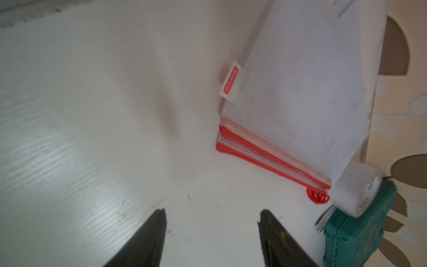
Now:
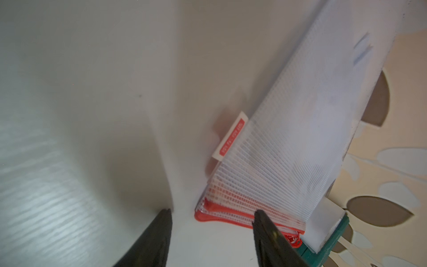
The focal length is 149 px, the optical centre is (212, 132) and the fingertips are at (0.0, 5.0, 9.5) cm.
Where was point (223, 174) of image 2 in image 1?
[230, 109]
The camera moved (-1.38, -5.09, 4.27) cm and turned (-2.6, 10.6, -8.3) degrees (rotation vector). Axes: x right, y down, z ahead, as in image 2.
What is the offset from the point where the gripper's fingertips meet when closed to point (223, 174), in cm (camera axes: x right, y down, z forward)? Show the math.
Same point in image 1: (230, 109)
Lens distortion: small, but non-square pixels can throw off triangulation
Estimated depth ≈ 10.9 cm
Right of the camera ≈ 0.8 cm
Down from the camera ≈ 2.8 cm
From the fingertips = (right, down, depth) − fingertips = (0.8, 2.8, 10.9) − (0.0, 5.0, 9.5) = (0.8, -2.2, 1.4) cm
Is that point where the fingertips would close? no
